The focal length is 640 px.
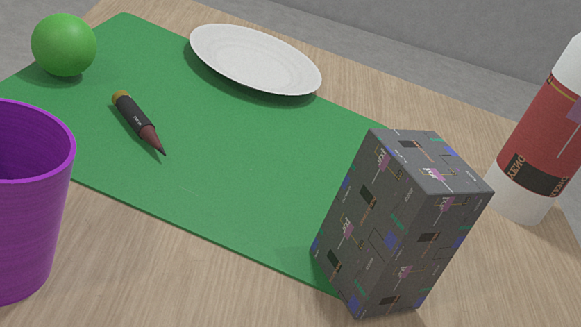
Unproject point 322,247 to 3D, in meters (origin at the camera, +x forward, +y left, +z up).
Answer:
(0.495, -0.025, -0.065)

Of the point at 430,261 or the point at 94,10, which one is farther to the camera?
the point at 94,10

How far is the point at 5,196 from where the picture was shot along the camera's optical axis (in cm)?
32.6

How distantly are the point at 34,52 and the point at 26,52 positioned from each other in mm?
1893

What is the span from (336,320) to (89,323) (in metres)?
0.173

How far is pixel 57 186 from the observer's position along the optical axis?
1.144 feet

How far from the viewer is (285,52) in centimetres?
79.1

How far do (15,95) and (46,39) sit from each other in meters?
0.056

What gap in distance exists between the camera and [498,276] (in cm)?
58.0

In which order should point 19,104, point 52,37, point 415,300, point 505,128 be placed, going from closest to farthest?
1. point 19,104
2. point 415,300
3. point 52,37
4. point 505,128

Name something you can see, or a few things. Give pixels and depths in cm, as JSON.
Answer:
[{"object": "box", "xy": [397, 221], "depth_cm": 42.5}, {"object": "ball", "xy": [63, 44], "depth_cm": 55.6}, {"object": "marker", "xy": [137, 119], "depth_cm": 55.1}, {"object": "plate", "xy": [255, 59], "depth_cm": 76.4}]

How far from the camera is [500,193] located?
2.204 ft

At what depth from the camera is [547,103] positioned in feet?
2.050

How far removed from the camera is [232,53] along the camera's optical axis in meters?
0.756

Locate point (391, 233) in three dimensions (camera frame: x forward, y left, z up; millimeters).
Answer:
(430, -68, -47)

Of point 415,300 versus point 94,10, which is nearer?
point 415,300

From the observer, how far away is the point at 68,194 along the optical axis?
0.470m

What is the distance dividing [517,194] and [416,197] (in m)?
0.295
